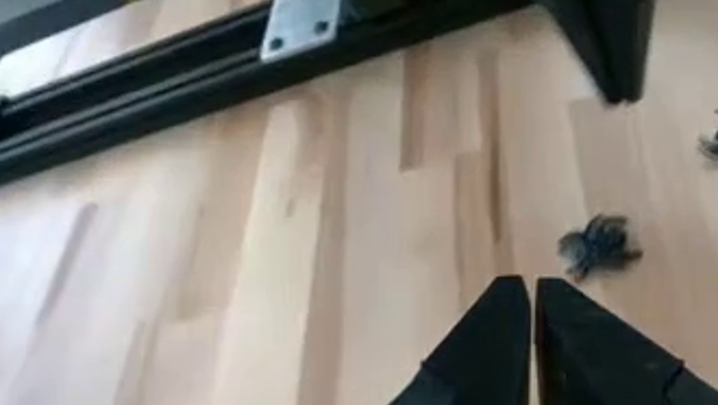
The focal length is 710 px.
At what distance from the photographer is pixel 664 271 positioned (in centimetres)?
24.9

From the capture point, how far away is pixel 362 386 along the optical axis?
0.285 meters

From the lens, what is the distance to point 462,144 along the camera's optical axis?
0.338 meters

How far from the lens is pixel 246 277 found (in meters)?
0.355

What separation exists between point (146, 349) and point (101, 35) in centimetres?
33.9

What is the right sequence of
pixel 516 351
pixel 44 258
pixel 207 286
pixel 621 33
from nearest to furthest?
pixel 516 351
pixel 621 33
pixel 207 286
pixel 44 258

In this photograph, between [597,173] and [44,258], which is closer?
[597,173]

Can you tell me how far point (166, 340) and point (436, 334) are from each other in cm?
14.3

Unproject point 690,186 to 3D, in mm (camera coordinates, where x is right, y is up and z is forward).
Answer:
(131, 6, 263)

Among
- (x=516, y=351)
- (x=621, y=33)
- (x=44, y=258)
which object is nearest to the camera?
(x=516, y=351)

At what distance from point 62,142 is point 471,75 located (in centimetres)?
28.1

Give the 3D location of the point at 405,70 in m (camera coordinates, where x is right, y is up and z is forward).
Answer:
(0.027, 0.073, 0.393)

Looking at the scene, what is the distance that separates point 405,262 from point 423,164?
0.182 ft

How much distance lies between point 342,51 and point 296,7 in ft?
0.162

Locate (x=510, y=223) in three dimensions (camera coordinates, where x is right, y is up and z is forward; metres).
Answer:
(0.065, -0.009, 0.297)

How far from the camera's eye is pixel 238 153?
0.419 meters

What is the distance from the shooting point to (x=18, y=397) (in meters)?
0.383

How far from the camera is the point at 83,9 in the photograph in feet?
9.617

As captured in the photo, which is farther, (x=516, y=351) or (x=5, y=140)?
(x=5, y=140)

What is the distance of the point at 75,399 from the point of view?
1.187 feet

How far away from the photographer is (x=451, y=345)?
8.0 cm

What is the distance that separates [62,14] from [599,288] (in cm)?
313.8

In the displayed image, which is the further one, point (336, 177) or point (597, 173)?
point (336, 177)
